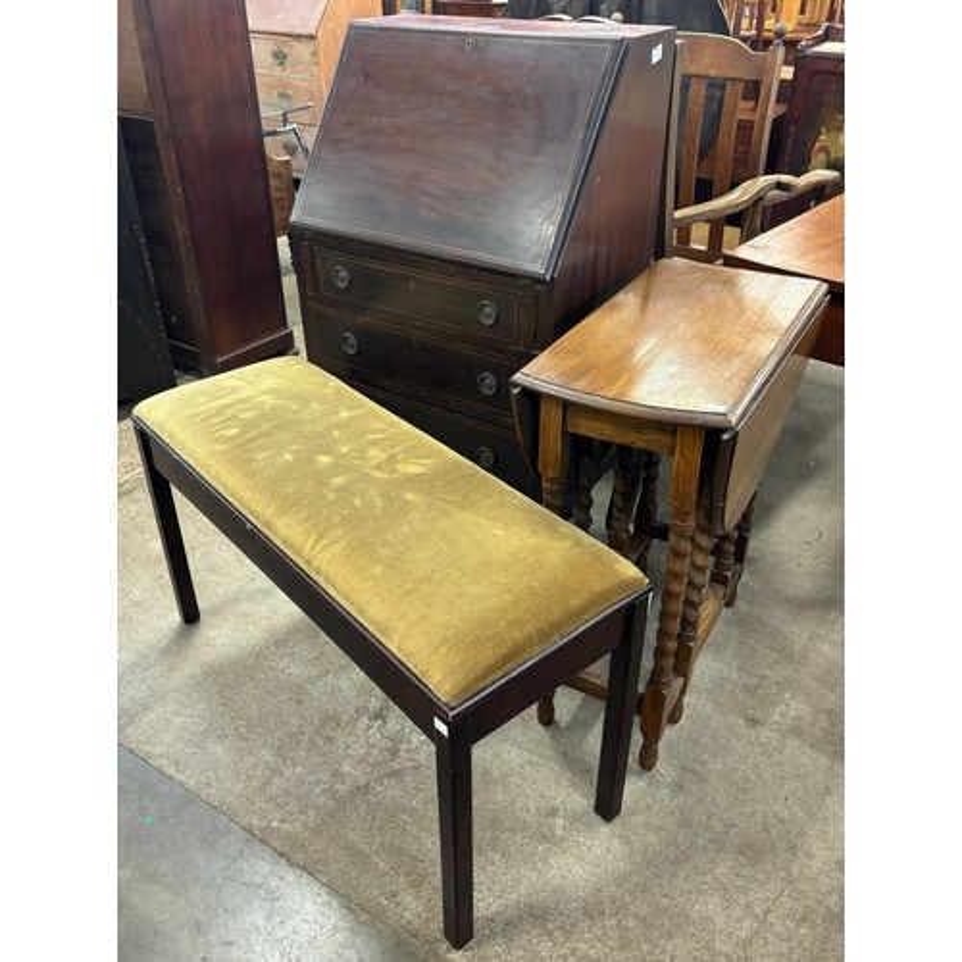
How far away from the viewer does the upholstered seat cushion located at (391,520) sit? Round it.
Approx. 223 centimeters.
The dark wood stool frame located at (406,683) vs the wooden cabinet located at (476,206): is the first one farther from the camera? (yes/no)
No.
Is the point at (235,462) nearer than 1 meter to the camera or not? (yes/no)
No.
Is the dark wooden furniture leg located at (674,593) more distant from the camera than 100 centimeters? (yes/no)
Yes.
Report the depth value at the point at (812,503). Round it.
Approx. 350 centimeters.
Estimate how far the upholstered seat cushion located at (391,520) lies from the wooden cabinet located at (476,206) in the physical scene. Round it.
Approx. 73 centimeters.
